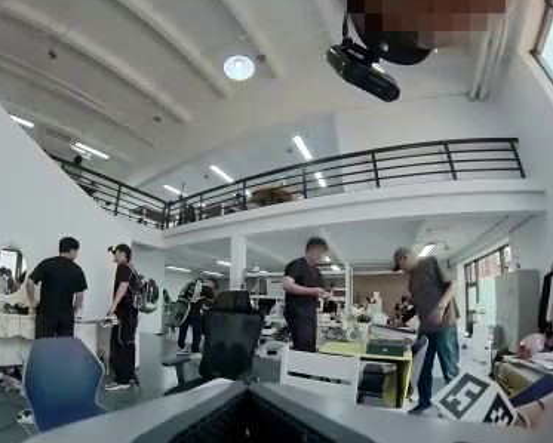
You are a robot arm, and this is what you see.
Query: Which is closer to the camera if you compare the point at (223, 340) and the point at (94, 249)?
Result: the point at (223, 340)
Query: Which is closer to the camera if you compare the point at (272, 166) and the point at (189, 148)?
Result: the point at (189, 148)
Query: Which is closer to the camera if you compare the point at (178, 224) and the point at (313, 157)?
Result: the point at (178, 224)
